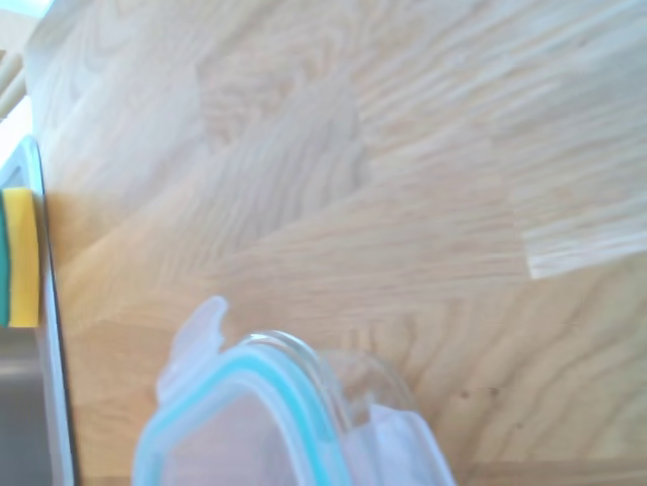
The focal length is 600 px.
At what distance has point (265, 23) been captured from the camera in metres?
0.268

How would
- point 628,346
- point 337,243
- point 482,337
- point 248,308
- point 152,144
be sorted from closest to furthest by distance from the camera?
1. point 628,346
2. point 482,337
3. point 337,243
4. point 248,308
5. point 152,144

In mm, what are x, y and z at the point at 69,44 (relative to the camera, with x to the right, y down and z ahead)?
(-187, -144, 435)

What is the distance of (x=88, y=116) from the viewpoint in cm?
41.2

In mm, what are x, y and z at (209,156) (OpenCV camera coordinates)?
(-61, -45, 303)

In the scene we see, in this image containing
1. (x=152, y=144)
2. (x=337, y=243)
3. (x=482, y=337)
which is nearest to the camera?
(x=482, y=337)

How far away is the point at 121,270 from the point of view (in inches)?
14.91

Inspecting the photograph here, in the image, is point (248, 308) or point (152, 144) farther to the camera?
point (152, 144)

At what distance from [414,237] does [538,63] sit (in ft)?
0.220

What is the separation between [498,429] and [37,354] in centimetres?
42.4

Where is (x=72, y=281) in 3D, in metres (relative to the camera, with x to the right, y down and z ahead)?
(-0.186, 0.025, 0.437)

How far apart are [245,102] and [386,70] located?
0.087m

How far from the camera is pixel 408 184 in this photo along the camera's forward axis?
0.691ft

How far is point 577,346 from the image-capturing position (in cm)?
16.8

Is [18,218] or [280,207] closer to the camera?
[280,207]

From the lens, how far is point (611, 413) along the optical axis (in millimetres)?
162

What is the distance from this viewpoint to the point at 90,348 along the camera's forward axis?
416 mm

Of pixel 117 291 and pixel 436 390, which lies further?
pixel 117 291

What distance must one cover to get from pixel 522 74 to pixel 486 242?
0.166 feet

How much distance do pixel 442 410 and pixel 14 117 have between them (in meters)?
0.680

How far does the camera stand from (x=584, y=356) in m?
0.166

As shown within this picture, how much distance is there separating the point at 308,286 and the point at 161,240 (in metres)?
0.127

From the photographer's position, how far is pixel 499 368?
0.185 meters
